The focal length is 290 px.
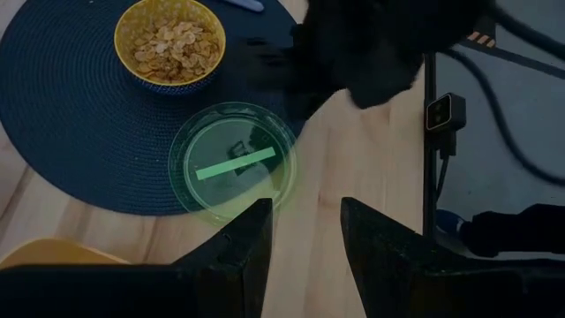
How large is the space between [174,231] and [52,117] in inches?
7.64

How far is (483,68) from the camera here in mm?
1708

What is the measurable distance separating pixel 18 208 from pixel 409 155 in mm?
482

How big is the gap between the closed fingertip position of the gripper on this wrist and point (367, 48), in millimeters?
154

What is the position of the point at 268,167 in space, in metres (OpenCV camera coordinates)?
(-0.020, 0.007, 0.365)

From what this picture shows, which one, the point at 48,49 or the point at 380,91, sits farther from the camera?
the point at 48,49

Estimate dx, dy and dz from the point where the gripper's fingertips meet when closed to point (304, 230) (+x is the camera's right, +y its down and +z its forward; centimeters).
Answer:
(1.4, 6.6, 24.7)

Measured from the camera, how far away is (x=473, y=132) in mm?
1561

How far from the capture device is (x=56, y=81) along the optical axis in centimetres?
33.9

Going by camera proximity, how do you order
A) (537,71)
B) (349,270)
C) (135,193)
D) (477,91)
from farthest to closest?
(537,71) → (477,91) → (349,270) → (135,193)

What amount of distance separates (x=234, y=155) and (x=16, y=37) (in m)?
0.298

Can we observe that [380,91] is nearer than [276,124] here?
Yes

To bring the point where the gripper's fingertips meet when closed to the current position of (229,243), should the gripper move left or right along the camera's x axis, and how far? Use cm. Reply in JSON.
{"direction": "left", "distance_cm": 2.3}

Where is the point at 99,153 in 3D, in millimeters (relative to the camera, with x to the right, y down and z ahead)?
(-214, -10, 328)

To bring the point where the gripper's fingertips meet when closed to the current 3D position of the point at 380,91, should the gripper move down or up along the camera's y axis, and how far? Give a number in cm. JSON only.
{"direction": "up", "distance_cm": 7.5}

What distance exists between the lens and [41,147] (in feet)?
1.042

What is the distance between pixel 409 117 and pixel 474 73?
1.629 meters

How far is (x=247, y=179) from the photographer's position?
1.165 ft

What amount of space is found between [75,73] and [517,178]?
6.408ft

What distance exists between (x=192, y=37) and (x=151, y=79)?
0.221 ft

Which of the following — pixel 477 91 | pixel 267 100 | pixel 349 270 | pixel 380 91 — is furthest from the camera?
pixel 477 91

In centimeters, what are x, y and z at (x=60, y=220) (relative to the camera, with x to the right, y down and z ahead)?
(-24.1, 6.3, 30.4)

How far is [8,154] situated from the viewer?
1.020 ft

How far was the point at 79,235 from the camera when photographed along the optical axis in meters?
0.304

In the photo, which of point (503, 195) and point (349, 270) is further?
point (503, 195)

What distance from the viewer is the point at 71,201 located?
1.020 ft

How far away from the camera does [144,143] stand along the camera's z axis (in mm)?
341
